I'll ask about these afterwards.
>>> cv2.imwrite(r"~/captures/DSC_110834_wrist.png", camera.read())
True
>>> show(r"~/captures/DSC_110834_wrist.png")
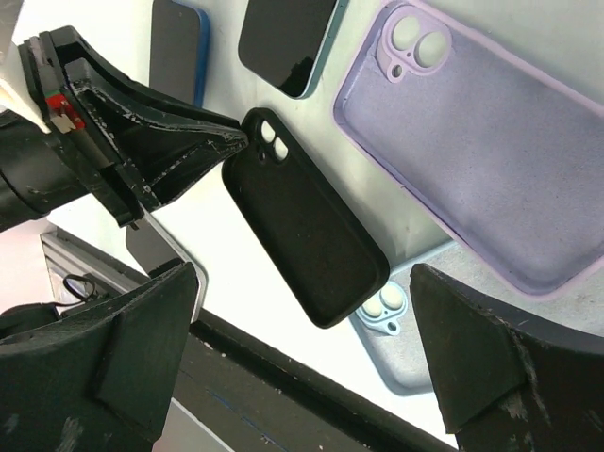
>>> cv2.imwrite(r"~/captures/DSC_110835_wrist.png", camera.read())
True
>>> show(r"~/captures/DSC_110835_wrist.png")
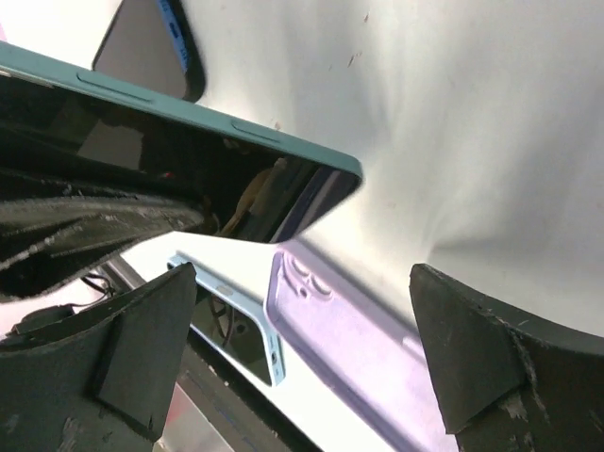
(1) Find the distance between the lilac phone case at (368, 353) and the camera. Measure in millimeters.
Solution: Approx. 206 millimeters.
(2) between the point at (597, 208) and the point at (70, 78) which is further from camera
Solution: The point at (597, 208).
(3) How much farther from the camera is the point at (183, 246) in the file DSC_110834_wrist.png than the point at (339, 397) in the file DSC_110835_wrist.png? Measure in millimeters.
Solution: 160 millimeters.
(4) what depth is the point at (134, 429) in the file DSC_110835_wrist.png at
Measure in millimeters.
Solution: Approx. 96 millimeters.
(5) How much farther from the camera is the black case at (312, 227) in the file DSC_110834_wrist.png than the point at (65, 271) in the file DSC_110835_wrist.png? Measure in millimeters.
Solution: 105 millimeters.
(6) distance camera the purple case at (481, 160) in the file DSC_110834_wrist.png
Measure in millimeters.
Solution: Approx. 169 millimeters.
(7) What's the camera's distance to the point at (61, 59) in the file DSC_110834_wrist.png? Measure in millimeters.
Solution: Approx. 193 millimeters.
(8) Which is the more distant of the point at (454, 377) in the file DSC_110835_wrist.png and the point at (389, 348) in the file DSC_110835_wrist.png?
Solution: The point at (389, 348) in the file DSC_110835_wrist.png.
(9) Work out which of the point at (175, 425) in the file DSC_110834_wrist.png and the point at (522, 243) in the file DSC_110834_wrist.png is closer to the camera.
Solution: The point at (522, 243) in the file DSC_110834_wrist.png.
